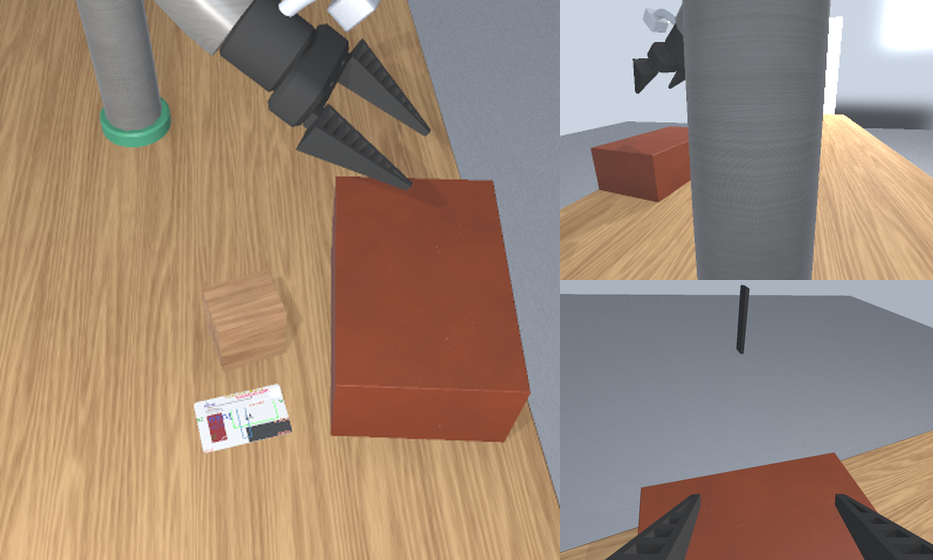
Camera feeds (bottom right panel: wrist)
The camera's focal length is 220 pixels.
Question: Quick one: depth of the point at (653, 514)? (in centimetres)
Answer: approx. 21.9 centimetres

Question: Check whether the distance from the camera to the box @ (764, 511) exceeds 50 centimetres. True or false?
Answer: false

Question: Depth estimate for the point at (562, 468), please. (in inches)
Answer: approx. 45.1 inches

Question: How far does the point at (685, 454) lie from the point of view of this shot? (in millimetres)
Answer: approx. 1287 millimetres

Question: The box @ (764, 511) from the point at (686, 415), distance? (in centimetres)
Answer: approx. 138.9 centimetres

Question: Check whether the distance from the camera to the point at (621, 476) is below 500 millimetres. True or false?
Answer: false

